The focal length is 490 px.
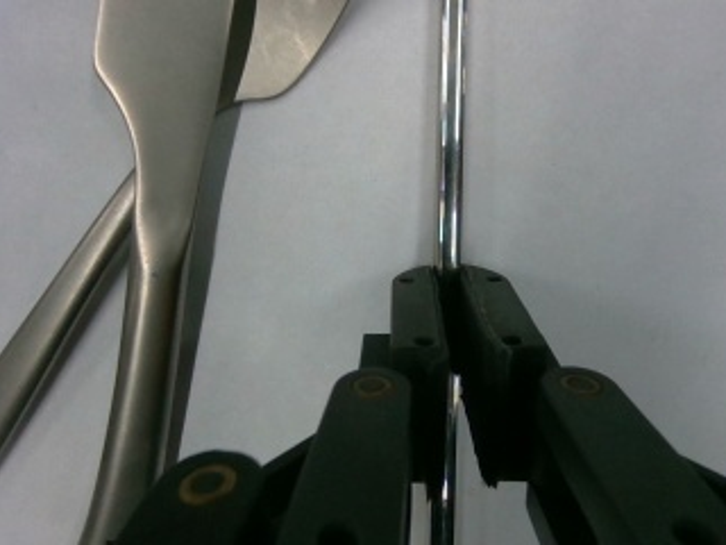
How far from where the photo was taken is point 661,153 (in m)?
0.097

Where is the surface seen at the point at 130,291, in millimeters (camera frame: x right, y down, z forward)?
(-48, 4, 107)

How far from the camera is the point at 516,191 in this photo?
3.96 inches

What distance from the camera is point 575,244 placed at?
10.2 centimetres

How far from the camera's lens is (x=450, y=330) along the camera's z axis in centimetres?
9.3

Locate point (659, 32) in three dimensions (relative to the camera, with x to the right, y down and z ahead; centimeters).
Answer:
(5.9, -4.7, 9.2)

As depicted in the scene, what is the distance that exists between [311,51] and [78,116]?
0.162 ft

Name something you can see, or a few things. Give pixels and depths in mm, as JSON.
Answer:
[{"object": "tabletop", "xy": [661, 171], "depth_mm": 98}, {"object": "thin metal stick", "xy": [448, 137], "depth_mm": 99}]

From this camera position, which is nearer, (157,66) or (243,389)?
(157,66)

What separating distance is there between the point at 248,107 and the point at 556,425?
0.081 meters

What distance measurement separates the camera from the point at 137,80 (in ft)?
0.310

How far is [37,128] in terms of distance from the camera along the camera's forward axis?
10.5 centimetres

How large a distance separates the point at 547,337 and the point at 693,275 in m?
0.034

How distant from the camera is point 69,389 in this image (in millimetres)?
118

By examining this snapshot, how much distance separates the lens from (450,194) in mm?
101

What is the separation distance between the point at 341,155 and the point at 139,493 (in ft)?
0.295
